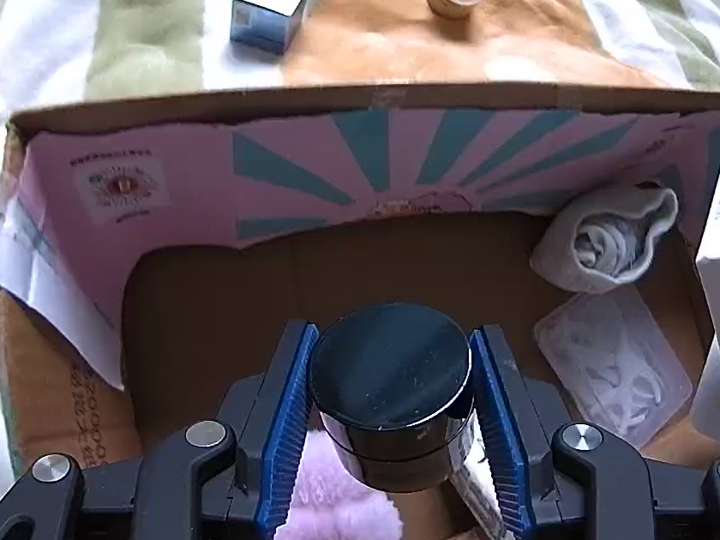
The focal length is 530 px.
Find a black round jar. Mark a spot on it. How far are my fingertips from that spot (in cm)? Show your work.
Where the fingertips would meet: pixel (392, 353), depth ≈ 13.1 cm
Black round jar: pixel (389, 395), depth ≈ 10.2 cm
Ahead = object depth - fingertip depth = 10.2 - 13.1 = -2.9 cm
Right of the fingertips ≈ -0.1 cm
Down from the fingertips ≈ 0.1 cm
Distance = √(ahead² + right² + down²) = √((-2.9)² + (-0.1)² + 0.1²) = 2.9 cm
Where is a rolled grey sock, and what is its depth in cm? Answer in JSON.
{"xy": [609, 237], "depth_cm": 22.5}
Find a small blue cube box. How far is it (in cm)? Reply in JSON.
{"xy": [268, 8], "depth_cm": 29.0}
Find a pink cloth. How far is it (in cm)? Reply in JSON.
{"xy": [322, 516], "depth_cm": 15.8}
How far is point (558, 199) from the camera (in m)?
0.259
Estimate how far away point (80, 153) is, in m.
0.142
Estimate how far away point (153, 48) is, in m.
0.281
